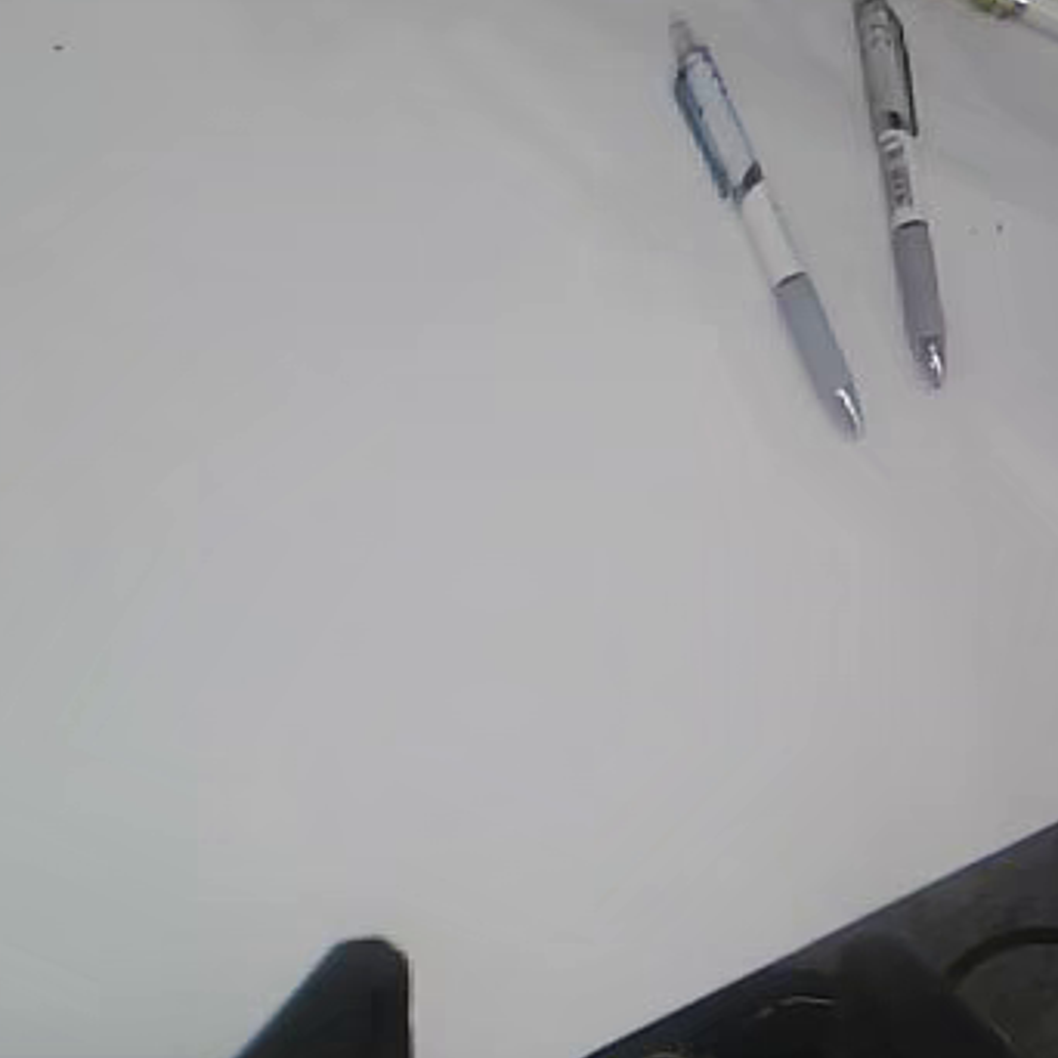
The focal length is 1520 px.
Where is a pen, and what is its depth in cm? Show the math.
Pixel: (700, 91)
Edges: (671, 26), (851, 434)
Size in pixels = sqrt((851 - 671)^2 + (434 - 26)^2) = 446 px
Real size ≈ 14.8 cm
Distance from the camera = focal length * real size / size in pixels = 1520 * 14.8 / 446 = 50.4 cm
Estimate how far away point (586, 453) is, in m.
0.46
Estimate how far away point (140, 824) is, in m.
0.41
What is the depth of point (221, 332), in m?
0.44
